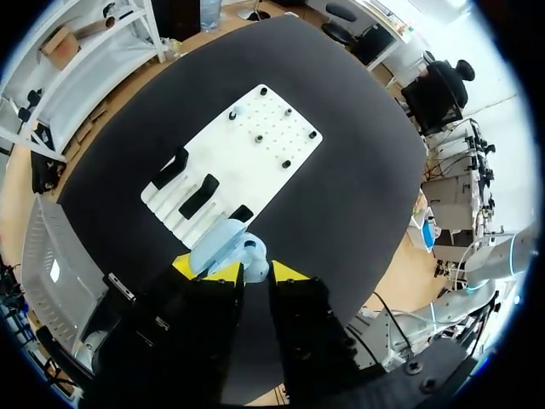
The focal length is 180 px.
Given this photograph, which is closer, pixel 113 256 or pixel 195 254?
pixel 195 254

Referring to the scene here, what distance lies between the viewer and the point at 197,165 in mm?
261

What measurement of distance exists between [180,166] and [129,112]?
0.177 metres

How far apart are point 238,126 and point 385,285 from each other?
1.474 meters

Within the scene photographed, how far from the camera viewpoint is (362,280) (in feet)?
1.035

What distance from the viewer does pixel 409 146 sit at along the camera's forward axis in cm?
39.2

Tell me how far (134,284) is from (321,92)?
0.525 metres

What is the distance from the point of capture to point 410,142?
0.395 m

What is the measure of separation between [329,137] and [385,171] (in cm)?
17.1

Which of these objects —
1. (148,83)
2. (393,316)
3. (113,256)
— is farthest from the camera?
(393,316)

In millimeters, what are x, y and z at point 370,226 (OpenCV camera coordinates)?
(227, 58, 327)

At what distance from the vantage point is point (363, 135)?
0.344m

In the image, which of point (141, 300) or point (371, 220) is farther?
point (371, 220)

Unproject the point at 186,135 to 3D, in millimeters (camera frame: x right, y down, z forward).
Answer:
(-123, -105, 266)

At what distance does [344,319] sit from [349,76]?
60.3 cm

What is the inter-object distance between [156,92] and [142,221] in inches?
9.49

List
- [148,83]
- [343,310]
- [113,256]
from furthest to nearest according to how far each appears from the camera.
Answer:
[343,310], [148,83], [113,256]

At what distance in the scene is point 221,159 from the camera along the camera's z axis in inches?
10.61

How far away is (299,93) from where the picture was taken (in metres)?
0.317

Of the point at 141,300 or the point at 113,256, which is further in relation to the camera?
the point at 113,256

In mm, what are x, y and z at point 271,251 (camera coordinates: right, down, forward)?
(15, 84, 278)

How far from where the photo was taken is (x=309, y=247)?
29.3 centimetres

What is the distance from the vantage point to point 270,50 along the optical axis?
1.040 ft
